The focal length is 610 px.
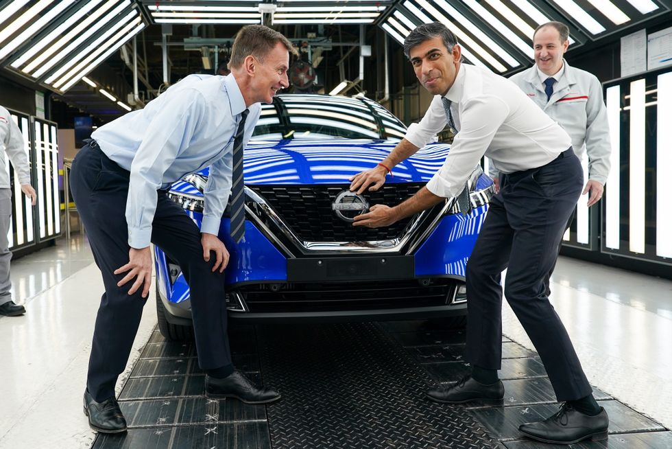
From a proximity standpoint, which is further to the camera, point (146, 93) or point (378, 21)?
point (146, 93)

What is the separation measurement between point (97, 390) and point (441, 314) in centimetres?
143

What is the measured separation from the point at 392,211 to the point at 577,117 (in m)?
1.43

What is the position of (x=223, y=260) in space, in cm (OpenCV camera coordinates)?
(-45, 14, 241)

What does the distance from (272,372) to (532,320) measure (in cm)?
126

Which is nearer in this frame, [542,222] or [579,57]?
[542,222]

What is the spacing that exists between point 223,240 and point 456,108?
1.09 meters

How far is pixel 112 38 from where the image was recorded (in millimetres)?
8875

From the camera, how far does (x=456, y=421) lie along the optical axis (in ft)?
7.55

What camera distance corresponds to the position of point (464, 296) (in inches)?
107

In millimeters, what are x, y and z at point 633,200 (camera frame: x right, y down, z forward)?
(2808, -223, 5715)

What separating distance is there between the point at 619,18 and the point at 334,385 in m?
4.49

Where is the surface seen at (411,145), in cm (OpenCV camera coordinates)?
(34, -35, 274)

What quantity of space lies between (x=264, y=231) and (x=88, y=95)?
1594 centimetres

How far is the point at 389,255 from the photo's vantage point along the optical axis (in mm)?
2566

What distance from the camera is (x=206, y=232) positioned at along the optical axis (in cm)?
239

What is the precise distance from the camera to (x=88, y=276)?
582 cm

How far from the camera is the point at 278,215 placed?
2.53 meters

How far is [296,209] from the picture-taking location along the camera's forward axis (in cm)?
256

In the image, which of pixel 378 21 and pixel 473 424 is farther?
pixel 378 21

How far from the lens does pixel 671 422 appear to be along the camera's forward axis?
2262 mm

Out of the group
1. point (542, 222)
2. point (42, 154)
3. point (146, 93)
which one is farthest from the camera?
point (146, 93)

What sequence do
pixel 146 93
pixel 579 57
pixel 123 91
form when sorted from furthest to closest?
pixel 146 93 → pixel 123 91 → pixel 579 57
